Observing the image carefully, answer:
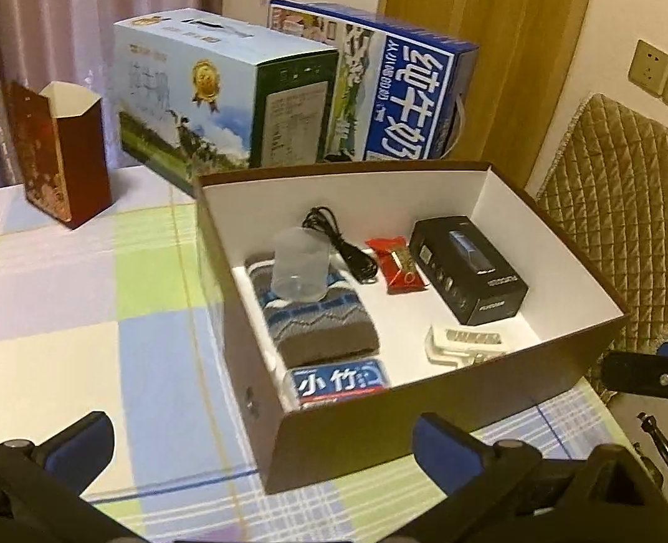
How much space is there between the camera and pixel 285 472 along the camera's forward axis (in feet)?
0.95

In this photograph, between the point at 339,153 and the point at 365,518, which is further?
the point at 339,153

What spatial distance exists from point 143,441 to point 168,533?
78 mm

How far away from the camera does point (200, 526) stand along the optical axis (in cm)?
28.3

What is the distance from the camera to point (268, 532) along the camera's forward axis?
0.29 metres

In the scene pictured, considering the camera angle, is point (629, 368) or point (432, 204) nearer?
point (629, 368)

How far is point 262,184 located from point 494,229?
0.28 meters

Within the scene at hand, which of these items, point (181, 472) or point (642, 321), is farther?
point (642, 321)

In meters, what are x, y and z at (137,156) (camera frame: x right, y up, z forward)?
(-0.273, 0.168, 0.605)

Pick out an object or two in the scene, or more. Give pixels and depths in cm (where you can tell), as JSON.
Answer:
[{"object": "red snack packet", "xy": [396, 271], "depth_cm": 49.2}, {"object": "black cable", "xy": [356, 260]}, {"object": "white strip", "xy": [463, 340], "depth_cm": 43.2}, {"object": "clear plastic cup", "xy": [299, 273]}, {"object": "dark red paper bag", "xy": [62, 151], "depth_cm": 41.2}, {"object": "black carton", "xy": [468, 268], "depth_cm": 47.8}]

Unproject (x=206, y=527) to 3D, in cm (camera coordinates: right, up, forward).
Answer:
(-8.5, -18.0, 28.4)

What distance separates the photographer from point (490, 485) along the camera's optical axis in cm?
7.8

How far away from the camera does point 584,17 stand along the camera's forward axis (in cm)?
76.7

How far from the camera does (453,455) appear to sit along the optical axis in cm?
11.0

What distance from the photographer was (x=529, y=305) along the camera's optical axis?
0.50 m

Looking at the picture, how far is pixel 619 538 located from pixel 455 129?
1.867ft

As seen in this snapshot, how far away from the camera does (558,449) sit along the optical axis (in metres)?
0.39

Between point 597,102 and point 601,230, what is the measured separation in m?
0.25
